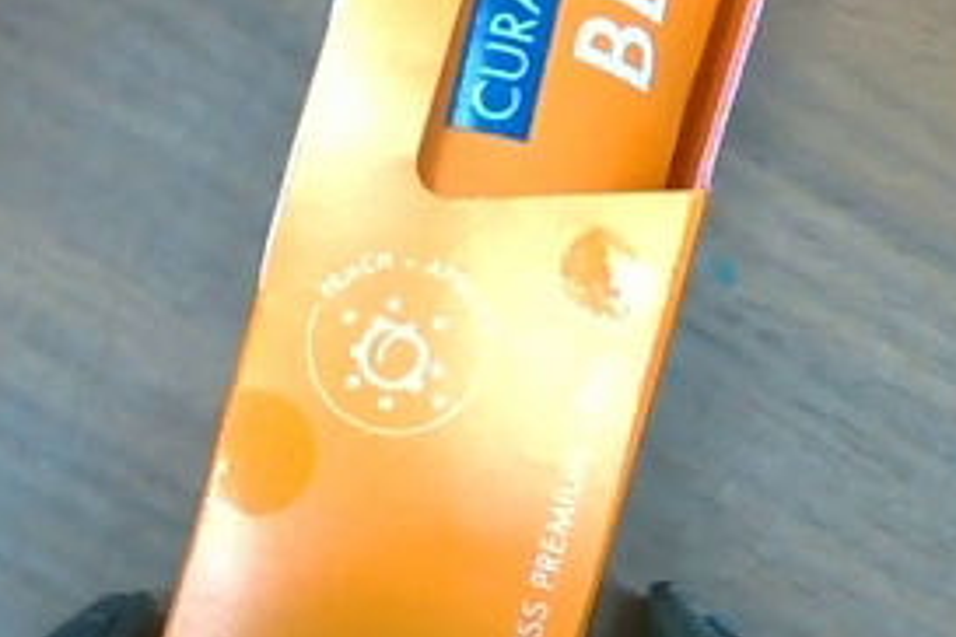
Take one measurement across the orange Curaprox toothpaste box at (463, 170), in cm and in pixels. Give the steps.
Actual size ≈ 3.7 cm
Opposite edges: (301, 124), (695, 237)
Size in pixels = √((695 - 301)² + (237 - 124)²) = 410 px
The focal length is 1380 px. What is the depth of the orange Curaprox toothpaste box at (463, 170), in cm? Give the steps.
Depth = focal length · actual size / size in pixels = 1380 · 3.7 / 410 = 12.5 cm
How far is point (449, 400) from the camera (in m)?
0.126
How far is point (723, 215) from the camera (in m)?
0.156
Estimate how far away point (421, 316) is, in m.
0.126
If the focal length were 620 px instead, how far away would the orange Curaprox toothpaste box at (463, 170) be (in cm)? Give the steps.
Depth = focal length · actual size / size in pixels = 620 · 3.7 / 410 = 5.6 cm
